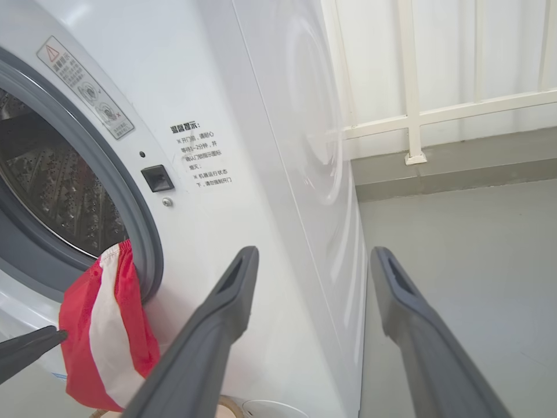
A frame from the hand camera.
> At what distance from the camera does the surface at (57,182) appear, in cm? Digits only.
57.4
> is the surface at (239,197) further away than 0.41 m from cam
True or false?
false
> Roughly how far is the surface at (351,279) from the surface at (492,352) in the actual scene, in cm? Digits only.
28.1
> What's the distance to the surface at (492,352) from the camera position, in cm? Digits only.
45.8
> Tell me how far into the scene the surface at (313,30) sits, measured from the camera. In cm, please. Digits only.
38.9
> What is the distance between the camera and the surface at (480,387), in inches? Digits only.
2.1
